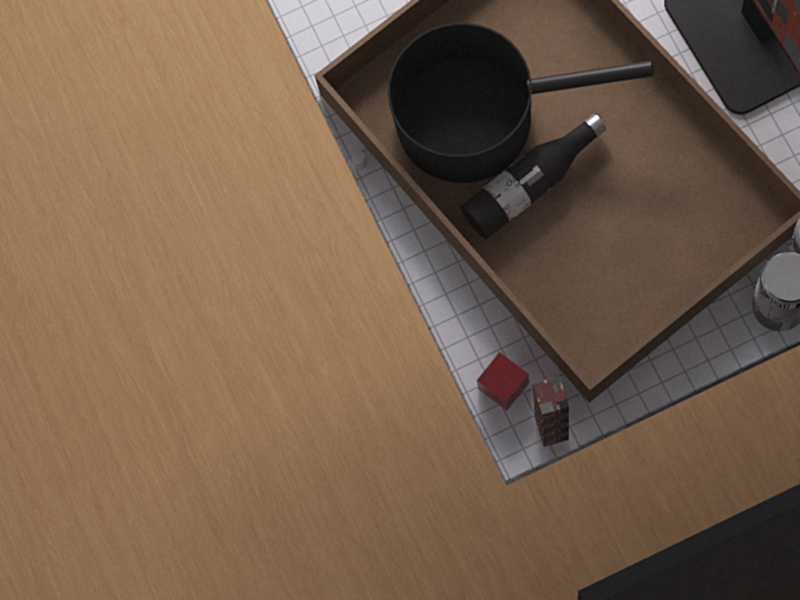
point (540,35) camera range (feet) = 10
the box at pixel (551,411) camera range (feet) = 8
point (674,205) camera range (feet) = 9
the bottle at pixel (527,179) camera range (feet) = 9
the block at pixel (503,381) camera range (feet) = 9
